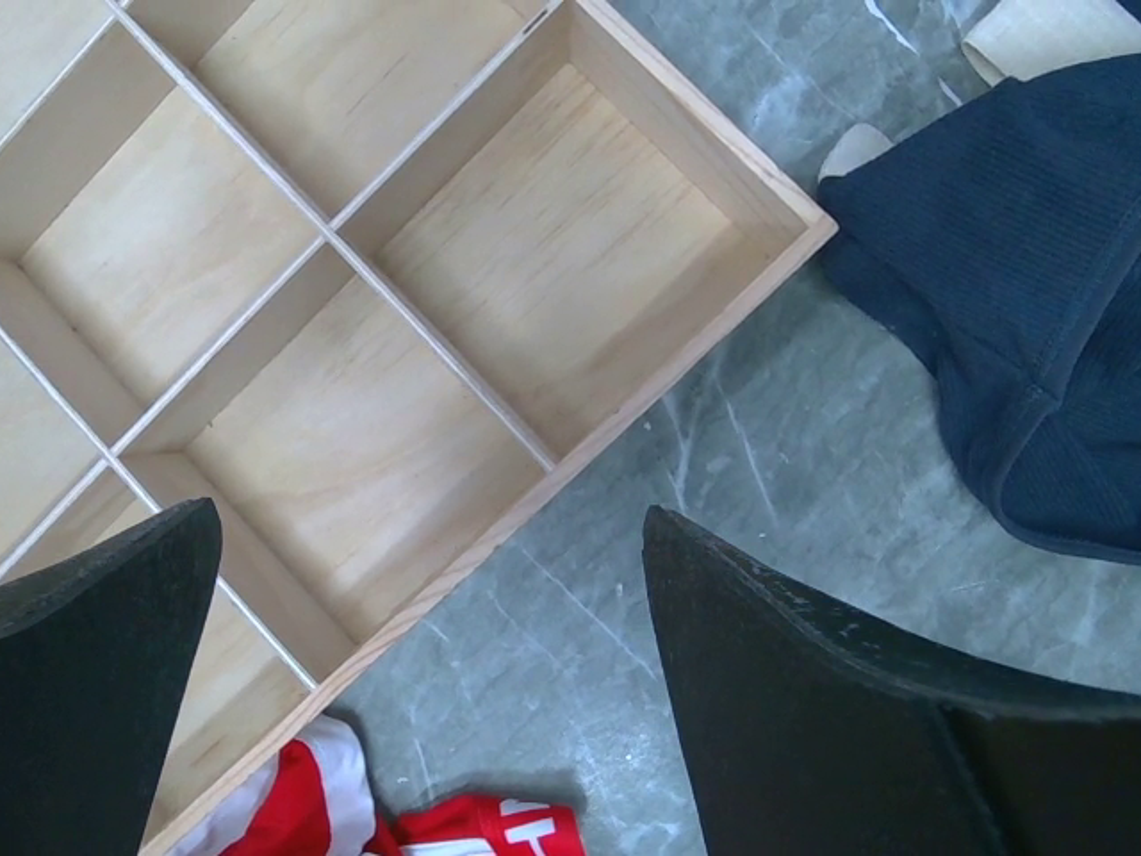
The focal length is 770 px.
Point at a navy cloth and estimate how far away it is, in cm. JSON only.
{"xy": [1026, 245], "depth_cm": 21.1}
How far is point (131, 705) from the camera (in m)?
0.111
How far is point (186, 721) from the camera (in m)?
0.315
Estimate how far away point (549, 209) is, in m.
0.288
